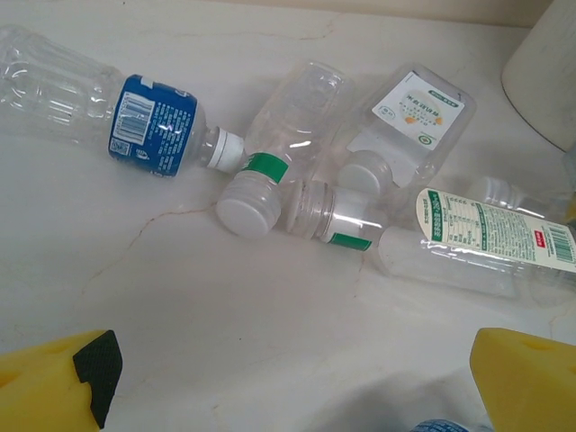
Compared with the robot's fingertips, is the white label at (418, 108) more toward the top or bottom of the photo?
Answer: top
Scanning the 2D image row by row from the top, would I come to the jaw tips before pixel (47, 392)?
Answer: yes
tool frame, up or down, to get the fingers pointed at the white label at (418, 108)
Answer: up
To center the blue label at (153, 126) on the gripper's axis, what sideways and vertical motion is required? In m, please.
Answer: left by 0.088 meters, up by 0.026 meters
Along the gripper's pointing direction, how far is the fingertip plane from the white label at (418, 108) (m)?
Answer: ~0.250 meters
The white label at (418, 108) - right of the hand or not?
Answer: yes
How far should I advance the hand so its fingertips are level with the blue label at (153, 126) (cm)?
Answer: ~15.4 centimeters
